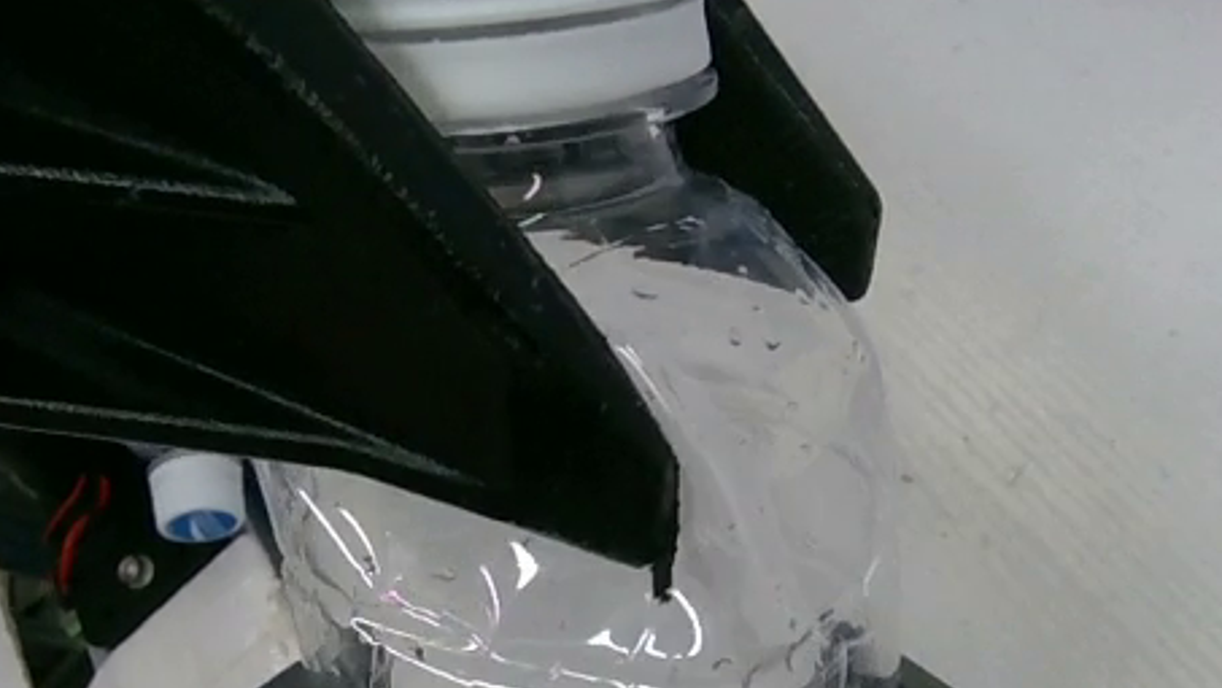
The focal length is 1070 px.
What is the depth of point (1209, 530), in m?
0.267
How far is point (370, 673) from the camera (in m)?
0.100
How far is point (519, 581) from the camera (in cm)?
9.2
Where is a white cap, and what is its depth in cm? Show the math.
Position in the image: (198, 489)
Edges: (152, 497), (244, 497)
Span in pixels = 244 - 152 = 92 px
Actual span ≈ 3.1 cm
Depth = focal length × actual span / span in pixels = 1070 × 3.1 / 92 = 36.1 cm
